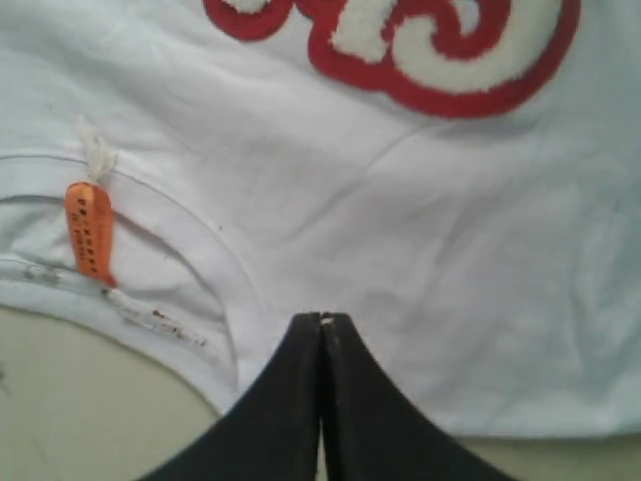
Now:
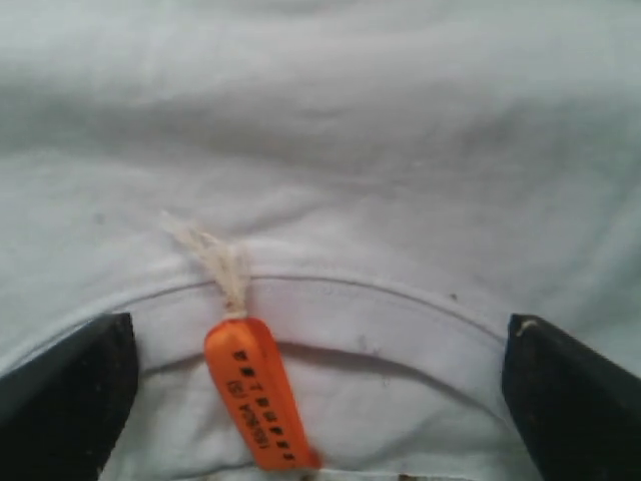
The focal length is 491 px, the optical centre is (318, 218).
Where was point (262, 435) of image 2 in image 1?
[83, 251]
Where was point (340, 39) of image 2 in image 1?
[208, 66]
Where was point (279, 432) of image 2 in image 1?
[92, 253]
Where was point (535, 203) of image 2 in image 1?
[280, 196]
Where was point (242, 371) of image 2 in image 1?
[80, 210]
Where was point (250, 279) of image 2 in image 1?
[112, 171]
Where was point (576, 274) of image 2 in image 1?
[289, 243]
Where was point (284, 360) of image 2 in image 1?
[114, 222]
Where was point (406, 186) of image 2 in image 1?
[216, 158]
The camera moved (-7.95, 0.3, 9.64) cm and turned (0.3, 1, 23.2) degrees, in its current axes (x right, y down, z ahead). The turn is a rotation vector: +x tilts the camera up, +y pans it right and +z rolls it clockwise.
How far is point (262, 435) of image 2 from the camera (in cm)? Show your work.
In image 1: (83, 251)
Lens distortion: small
With the camera's turn undone = (83, 251) rotated by (-0.3, -1, -23.2) degrees = (105, 346)
Disparity in x = 105 − 262 = -157 px
Pixels from centre = 105 − 318 = -213 px
Depth = (focal length × move right − pixels from centre × move ahead) ÷ disparity = (491 × (-7.95) − (-213) × 9.64) ÷ (-157) = (-3903.45 − (-2053.32)) ÷ (-157) = -1850.13 ÷ (-157) = 11.8 cm
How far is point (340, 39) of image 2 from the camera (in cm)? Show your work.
In image 1: (208, 66)
Lens distortion: small
With the camera's turn undone = (208, 66) rotated by (-0.3, -1, -23.2) degrees = (149, 125)
Disparity in x = 149 − 340 = -191 px
Pixels from centre = 149 − 318 = -169 px
Depth = (focal length × move right − pixels from centre × move ahead) ÷ disparity = (491 × (-7.95) − (-169) × 9.64) ÷ (-191) = (-3903.45 − (-1629.16)) ÷ (-191) = -2274.29 ÷ (-191) = 11.9 cm
